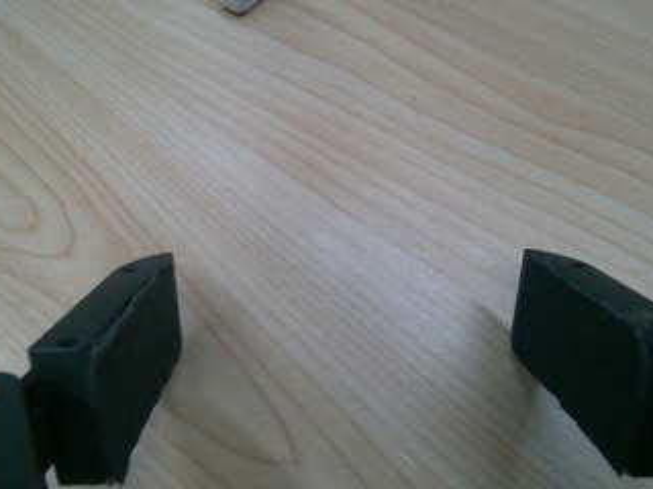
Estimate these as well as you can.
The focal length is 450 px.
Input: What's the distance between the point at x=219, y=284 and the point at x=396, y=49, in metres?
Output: 0.103 metres
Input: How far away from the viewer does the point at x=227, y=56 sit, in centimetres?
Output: 15.0 centimetres
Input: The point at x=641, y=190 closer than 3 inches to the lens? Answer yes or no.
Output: no
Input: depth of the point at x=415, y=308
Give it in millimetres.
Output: 109 millimetres
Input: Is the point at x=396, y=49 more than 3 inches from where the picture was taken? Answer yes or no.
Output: yes
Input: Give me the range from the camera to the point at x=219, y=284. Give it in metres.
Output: 0.110 metres
